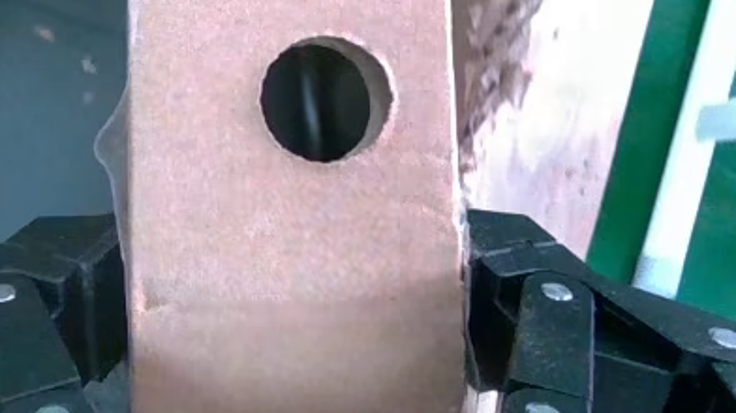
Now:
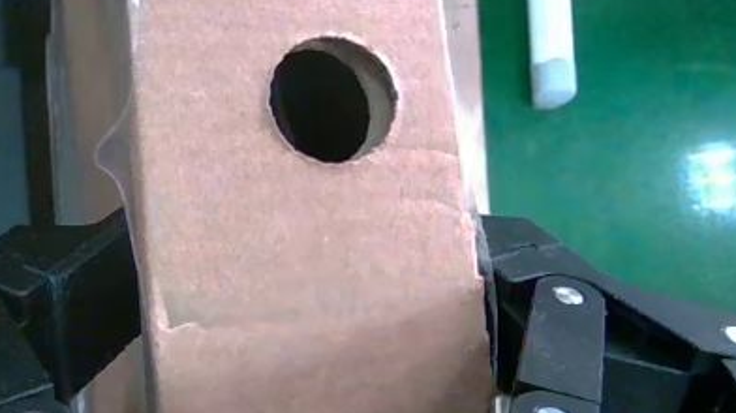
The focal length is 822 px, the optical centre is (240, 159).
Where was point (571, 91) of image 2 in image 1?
[670, 294]
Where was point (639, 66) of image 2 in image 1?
out of view
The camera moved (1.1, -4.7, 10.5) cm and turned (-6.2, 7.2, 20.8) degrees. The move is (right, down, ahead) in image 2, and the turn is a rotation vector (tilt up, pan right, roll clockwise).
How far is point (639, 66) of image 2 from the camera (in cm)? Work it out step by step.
Same point in image 1: out of view, so can't triangulate
Depth ≈ 130.6 cm
